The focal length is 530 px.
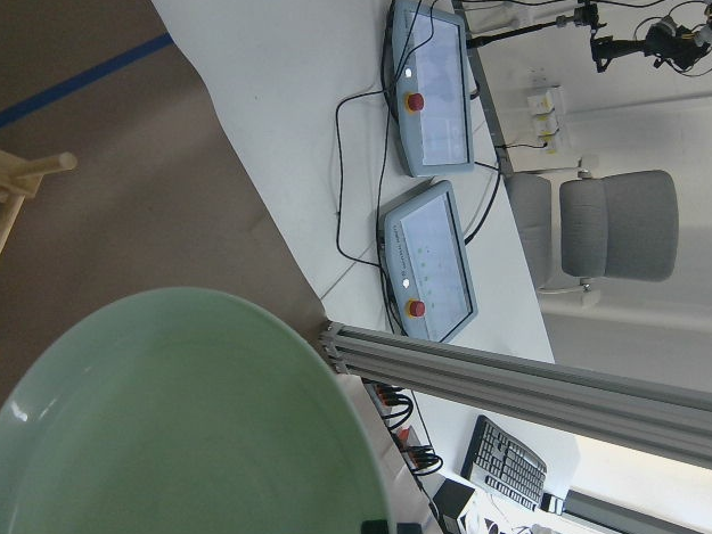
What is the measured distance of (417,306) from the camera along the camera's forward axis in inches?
36.39

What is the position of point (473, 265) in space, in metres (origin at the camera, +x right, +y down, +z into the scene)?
(0.256, -0.002, 1.154)

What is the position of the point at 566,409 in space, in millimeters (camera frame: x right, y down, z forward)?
(188, 127, 472)

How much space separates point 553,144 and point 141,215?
2.254 metres

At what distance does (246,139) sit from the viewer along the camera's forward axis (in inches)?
27.63

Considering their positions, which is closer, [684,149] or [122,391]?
[122,391]

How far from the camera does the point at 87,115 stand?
45.3cm

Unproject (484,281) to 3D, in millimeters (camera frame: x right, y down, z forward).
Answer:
(290, 33, 1192)

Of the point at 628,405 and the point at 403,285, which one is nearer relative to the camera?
the point at 628,405

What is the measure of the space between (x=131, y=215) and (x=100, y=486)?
32.6 centimetres

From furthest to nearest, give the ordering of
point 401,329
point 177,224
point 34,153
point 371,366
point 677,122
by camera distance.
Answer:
point 677,122 > point 401,329 > point 371,366 > point 177,224 > point 34,153

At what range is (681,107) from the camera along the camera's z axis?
6.753ft

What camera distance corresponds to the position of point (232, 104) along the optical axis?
2.243 ft

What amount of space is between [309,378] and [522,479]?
1.345 metres

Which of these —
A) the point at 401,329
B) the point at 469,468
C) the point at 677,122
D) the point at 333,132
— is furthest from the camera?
the point at 677,122

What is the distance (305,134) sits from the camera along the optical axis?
2.551 ft

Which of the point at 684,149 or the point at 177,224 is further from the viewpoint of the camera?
the point at 684,149

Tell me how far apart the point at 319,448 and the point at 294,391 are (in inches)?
0.98

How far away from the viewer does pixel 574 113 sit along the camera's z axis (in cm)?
231.9

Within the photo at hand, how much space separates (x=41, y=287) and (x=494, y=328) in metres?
1.002

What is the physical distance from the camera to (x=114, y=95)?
46.8 cm

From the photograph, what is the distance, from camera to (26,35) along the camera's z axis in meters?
0.415

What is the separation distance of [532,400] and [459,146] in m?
0.650
